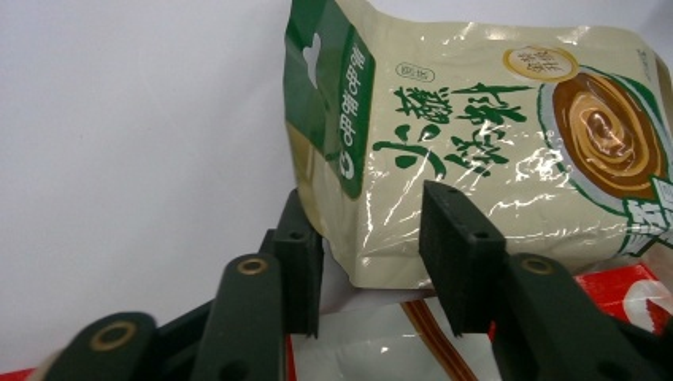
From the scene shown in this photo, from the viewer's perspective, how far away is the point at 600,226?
0.11 metres

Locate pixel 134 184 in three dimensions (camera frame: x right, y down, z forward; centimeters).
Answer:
(-7.9, -0.2, 13.4)

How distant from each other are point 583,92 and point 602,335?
113 mm

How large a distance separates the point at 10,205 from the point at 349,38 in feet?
0.48

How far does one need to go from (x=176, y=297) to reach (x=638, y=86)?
192 mm

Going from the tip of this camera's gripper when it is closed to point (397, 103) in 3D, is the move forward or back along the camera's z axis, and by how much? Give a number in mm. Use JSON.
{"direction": "forward", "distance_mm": 27}

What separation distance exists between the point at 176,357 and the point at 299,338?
0.155 feet

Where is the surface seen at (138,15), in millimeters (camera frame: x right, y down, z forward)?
(-98, -87, 169)

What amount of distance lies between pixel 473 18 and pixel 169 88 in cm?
14.8

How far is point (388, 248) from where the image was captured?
0.379 ft

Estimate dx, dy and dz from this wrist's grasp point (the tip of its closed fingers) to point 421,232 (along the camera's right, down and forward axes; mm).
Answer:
(18, 6, 1)

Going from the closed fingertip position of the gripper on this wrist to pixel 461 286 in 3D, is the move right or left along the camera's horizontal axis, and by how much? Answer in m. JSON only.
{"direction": "right", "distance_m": 0.017}

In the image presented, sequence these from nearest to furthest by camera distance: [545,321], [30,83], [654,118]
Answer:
[545,321] → [654,118] → [30,83]

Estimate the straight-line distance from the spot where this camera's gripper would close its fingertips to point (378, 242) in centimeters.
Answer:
1.1

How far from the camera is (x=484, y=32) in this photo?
0.16 m

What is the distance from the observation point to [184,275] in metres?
0.12

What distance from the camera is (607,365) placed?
0.05 meters

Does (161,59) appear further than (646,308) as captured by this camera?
Yes

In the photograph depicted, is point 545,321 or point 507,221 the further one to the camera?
point 507,221

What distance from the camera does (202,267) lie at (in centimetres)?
12.2

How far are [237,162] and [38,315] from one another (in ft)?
0.28

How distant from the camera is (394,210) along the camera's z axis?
12.1 centimetres

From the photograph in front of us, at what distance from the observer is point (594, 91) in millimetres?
132

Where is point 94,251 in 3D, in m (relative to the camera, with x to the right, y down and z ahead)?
(-0.088, 0.022, 0.124)

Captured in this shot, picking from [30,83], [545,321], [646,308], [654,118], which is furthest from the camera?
[30,83]

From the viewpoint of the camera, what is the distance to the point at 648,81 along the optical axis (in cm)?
13.9

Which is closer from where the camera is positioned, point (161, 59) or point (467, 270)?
point (467, 270)
